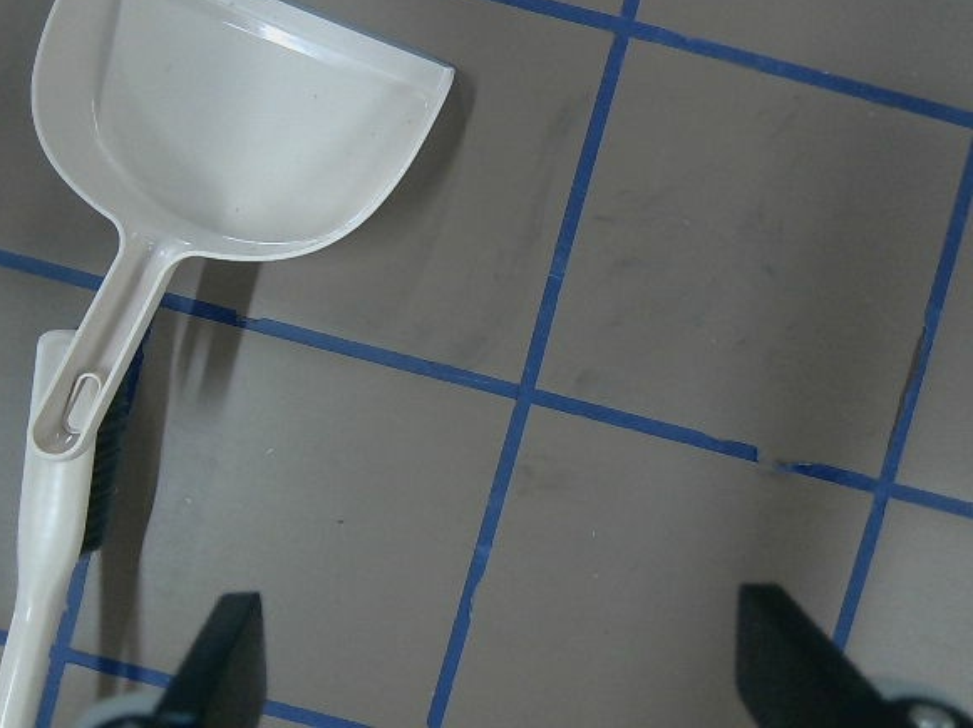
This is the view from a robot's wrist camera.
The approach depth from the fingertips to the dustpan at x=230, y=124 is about 34 cm.
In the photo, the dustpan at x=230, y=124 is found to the left of the gripper.
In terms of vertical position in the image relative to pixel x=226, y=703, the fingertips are further up.
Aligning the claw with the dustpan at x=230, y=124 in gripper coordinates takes 14 cm to the left and 15 cm up.
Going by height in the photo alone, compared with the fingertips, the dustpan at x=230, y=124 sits higher.
